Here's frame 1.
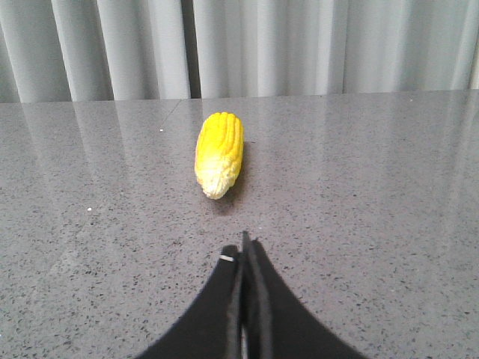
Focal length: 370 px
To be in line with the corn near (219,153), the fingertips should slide 2.1 cm left.
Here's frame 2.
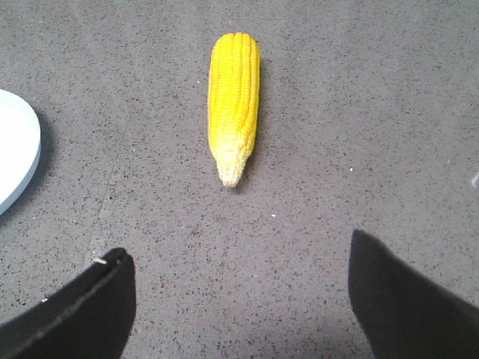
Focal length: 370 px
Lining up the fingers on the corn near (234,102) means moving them 0.7 cm left and 1.3 cm up.
